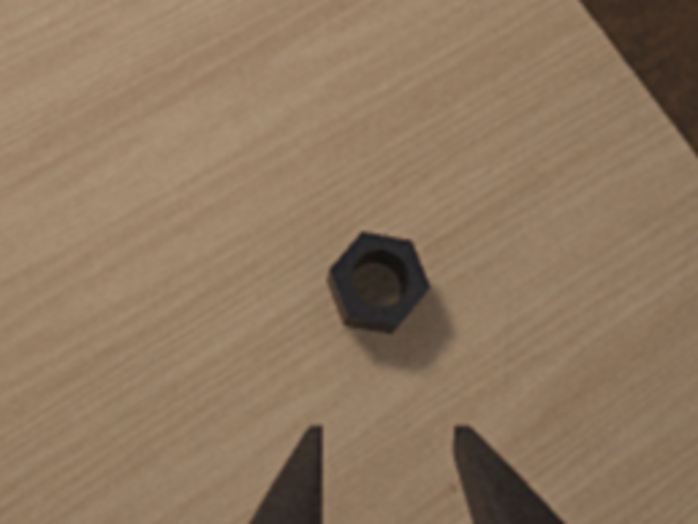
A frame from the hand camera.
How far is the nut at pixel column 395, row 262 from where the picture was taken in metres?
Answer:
Looks like 0.221 m.
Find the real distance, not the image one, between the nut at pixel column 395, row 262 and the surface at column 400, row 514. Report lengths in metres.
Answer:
Around 0.073 m, point to point.
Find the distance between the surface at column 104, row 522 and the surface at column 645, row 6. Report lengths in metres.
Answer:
roughly 1.391 m
